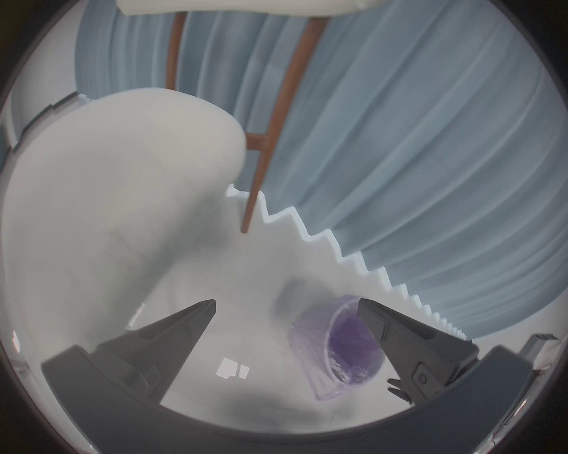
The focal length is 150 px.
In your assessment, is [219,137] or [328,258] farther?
[328,258]

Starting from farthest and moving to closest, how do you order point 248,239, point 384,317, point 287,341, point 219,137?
point 248,239
point 287,341
point 219,137
point 384,317

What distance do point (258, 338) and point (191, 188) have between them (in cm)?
48.9

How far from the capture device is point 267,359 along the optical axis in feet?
1.282

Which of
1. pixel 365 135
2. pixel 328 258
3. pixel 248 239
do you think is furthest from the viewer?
pixel 328 258

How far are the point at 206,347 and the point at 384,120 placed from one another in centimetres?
81.4

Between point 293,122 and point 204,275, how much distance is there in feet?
1.883

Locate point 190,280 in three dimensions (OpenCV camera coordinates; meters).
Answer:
(-0.301, 0.171, 0.431)

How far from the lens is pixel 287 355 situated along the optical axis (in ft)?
1.373

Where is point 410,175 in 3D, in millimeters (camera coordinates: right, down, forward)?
(401, -167, 384)

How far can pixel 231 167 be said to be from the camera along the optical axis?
16.5 centimetres

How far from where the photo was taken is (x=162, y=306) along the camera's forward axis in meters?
0.357

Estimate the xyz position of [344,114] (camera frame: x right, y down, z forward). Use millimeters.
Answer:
(162, -301, 332)

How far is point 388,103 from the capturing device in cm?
28.3

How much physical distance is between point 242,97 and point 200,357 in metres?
0.762

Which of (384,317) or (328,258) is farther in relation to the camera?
(328,258)

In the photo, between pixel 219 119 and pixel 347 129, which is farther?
pixel 347 129

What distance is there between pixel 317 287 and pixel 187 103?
2.197 feet

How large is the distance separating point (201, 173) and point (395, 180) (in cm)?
55.6

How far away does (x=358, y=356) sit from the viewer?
31.2 centimetres

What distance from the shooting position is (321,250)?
0.687m

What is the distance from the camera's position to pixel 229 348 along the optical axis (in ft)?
1.219

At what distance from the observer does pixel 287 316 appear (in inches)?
19.28
